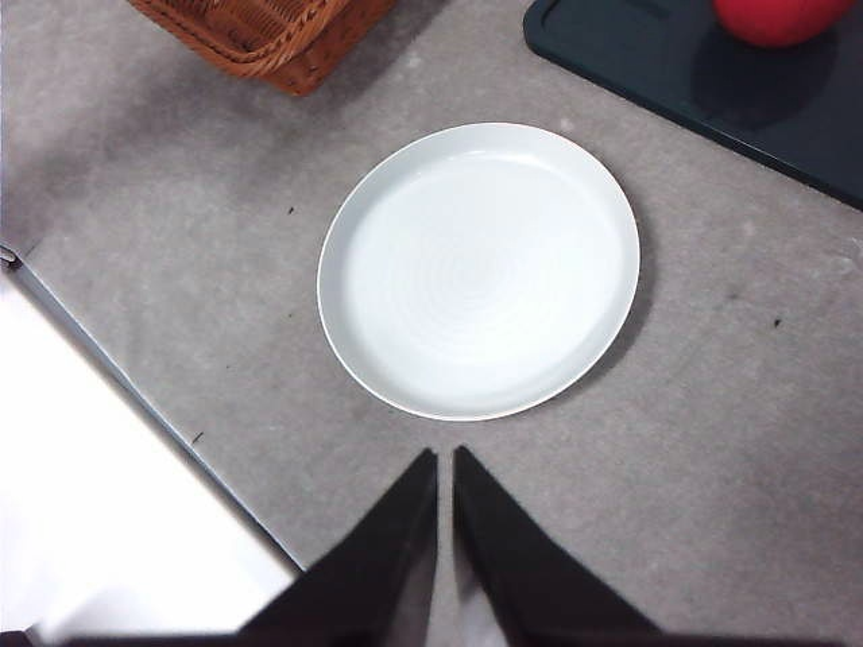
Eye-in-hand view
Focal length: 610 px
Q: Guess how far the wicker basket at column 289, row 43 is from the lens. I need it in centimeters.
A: 38.2
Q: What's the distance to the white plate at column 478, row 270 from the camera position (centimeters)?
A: 35.9
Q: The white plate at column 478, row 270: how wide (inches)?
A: 7.3
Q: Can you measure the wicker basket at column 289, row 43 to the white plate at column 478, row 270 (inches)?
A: 7.3
